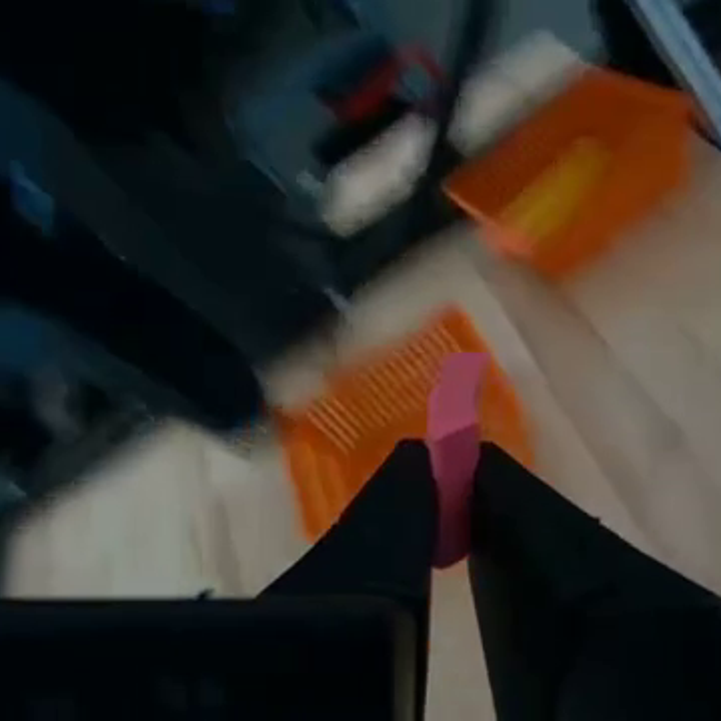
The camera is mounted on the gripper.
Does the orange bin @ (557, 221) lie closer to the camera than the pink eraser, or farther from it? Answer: Farther.
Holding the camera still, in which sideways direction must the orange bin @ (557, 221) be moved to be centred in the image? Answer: Left.
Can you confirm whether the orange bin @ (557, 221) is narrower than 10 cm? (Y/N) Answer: N.
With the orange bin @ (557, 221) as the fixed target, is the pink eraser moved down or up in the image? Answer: Up.
